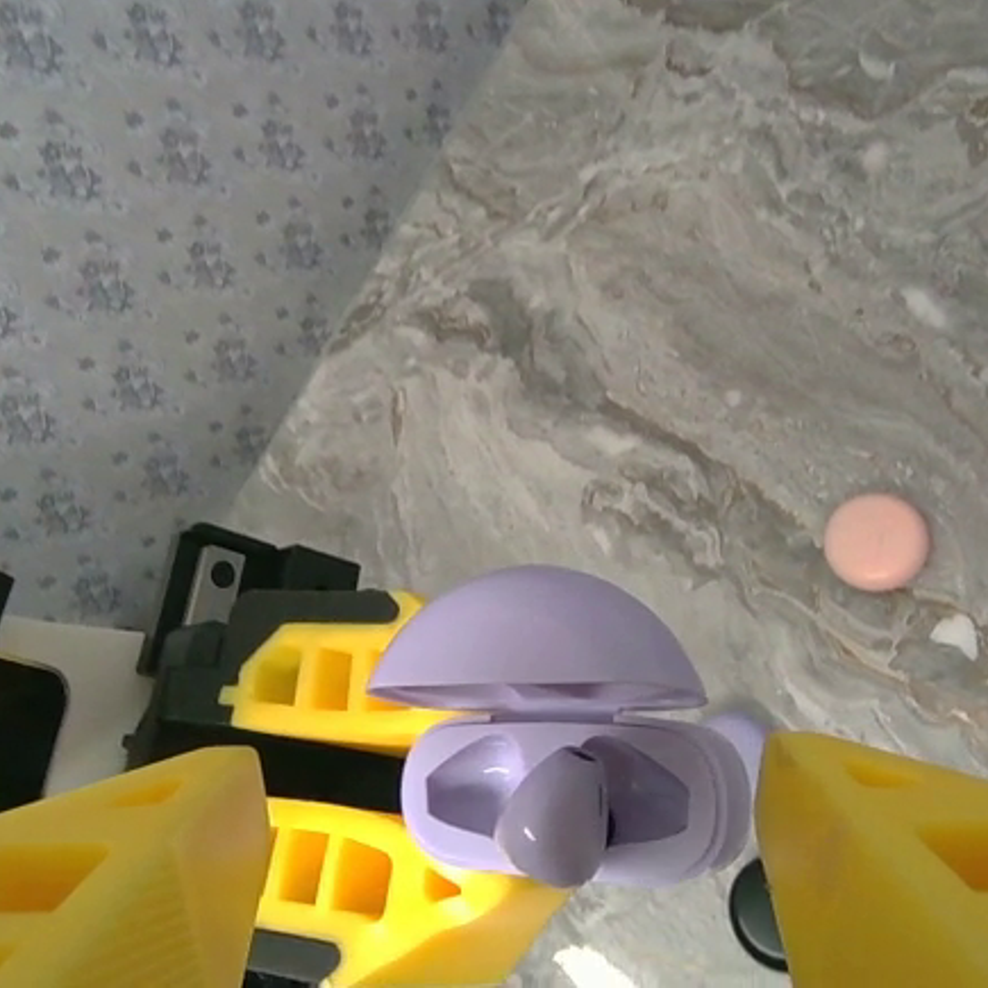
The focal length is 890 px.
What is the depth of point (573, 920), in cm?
46.8
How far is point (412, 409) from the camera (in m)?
0.674
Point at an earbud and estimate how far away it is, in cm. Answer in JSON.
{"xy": [559, 818], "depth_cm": 10.8}
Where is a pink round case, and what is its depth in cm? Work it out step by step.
Pixel: (877, 541)
Edge pixels: (877, 491), (877, 591)
Size in the image = 591 - 491 = 100 px
Physical size ≈ 5.0 cm
Distance = focal length × physical size / size in the image = 890 × 5.0 / 100 = 44.5 cm
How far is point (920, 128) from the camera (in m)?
0.527
